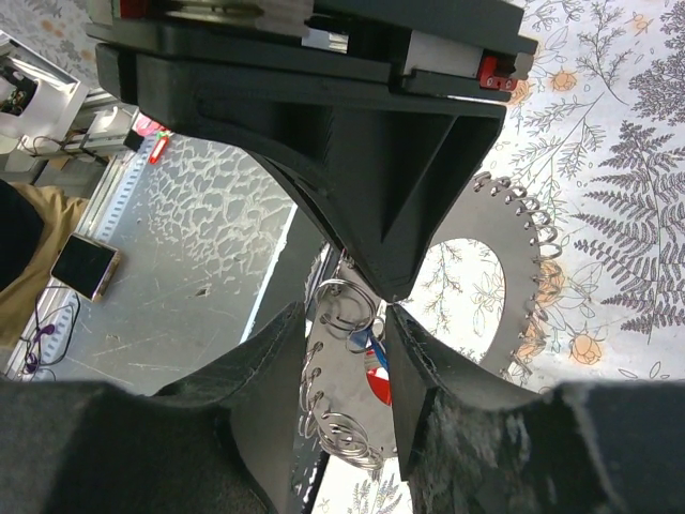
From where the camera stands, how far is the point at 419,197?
14.4cm

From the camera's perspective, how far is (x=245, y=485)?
0.225 feet

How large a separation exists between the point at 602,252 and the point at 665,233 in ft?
0.122

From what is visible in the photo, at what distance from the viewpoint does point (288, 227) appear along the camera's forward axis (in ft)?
1.439

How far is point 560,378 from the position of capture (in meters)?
0.269

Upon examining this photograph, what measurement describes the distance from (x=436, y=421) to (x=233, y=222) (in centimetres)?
45.3

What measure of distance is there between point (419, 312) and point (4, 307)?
0.913 metres

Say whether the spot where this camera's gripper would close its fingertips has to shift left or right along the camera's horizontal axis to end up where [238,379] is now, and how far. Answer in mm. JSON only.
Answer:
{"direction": "left", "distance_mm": 20}

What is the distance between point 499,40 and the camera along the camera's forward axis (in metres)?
0.100

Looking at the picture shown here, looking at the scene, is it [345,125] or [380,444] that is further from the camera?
[380,444]

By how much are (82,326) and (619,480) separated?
2.192 ft

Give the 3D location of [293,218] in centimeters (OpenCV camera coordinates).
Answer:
(-5.5, -4.5, 43.9)

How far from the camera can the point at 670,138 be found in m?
0.287

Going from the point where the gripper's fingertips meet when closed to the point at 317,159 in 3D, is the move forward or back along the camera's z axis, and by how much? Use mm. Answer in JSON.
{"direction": "back", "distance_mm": 52}

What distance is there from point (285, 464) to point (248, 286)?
34.6cm

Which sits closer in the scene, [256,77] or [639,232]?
[256,77]

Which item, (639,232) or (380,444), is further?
(639,232)

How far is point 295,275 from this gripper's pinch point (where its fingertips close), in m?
0.264

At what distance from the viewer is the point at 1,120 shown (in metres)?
0.767

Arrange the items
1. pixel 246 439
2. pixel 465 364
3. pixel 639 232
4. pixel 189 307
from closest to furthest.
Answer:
pixel 246 439, pixel 465 364, pixel 639 232, pixel 189 307

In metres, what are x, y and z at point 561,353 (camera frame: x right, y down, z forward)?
(0.141, 0.061, 0.274)

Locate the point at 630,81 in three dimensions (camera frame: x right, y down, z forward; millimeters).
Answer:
(217, -137, 315)

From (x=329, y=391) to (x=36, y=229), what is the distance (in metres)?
1.023

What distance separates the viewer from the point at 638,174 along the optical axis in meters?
0.289

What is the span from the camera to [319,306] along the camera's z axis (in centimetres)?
15.4

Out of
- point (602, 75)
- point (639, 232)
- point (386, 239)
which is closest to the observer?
point (386, 239)

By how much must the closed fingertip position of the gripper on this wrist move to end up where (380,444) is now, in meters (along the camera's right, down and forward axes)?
(0.016, 0.062, 0.035)
